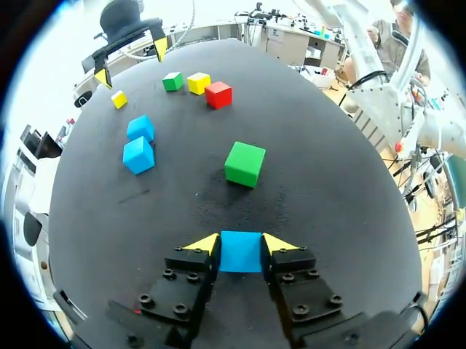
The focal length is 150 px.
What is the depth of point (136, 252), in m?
0.120
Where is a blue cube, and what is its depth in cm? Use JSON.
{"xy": [240, 251], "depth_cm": 10.1}
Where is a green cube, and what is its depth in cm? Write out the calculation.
Location: (245, 163)
Endpoints: (238, 183), (249, 145)
Apparent size = √((249 − 238)² + (183 − 145)²) = 40 px
Actual size ≈ 3.9 cm
Depth = focal length × actual size / apparent size = 150 × 3.9 / 40 = 14.6 cm
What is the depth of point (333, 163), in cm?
17.2
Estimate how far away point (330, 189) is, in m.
0.155
